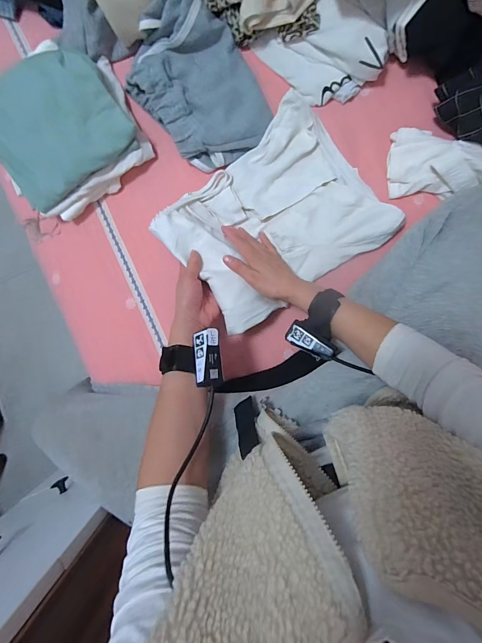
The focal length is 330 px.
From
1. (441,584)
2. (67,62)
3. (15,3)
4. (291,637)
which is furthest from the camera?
(15,3)

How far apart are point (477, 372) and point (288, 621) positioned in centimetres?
27.8

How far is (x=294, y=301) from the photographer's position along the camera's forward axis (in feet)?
1.500

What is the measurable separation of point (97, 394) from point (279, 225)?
1.326 feet

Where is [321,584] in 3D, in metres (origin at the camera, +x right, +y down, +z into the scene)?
(0.051, 0.157, 0.221)

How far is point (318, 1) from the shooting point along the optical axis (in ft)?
1.405

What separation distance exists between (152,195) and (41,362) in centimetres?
86.8

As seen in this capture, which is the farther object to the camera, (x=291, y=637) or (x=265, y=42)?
(x=265, y=42)

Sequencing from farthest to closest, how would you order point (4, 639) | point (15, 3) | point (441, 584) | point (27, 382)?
1. point (27, 382)
2. point (15, 3)
3. point (4, 639)
4. point (441, 584)

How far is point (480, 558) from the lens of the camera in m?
0.184

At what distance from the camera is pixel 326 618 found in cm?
20.8

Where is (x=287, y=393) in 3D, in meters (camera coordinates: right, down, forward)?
(0.069, 0.097, 0.486)

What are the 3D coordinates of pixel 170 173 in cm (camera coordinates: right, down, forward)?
(-12.0, -26.4, 55.7)

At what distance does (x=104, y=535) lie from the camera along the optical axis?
0.528 meters

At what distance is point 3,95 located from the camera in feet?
1.632

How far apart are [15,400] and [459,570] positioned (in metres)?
1.294

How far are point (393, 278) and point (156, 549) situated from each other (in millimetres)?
404

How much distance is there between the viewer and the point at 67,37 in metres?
0.520

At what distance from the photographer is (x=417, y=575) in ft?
0.634

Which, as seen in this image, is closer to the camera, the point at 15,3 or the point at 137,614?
the point at 137,614

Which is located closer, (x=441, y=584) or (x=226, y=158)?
(x=441, y=584)

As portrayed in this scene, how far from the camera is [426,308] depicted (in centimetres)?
42.1

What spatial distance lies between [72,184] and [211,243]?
0.238 m
